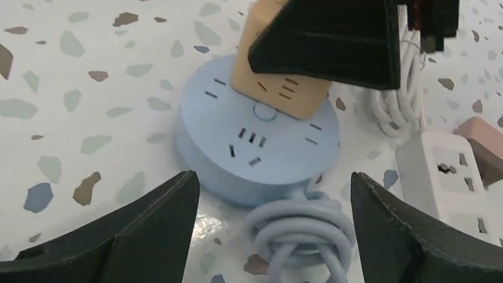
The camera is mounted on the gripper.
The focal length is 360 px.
To help someone find the white power strip, should I tell them to look right of the round blue socket hub in the image? Answer: Yes.
Would the white power strip mostly fit inside a crop of the image's right half? Answer: Yes.
If you traced a finger across the picture starting from its left side, would it hit the round blue socket hub after the plug? Answer: No.
Which half of a mirrored copy of this photo contains the plug, left or right? Answer: Left.
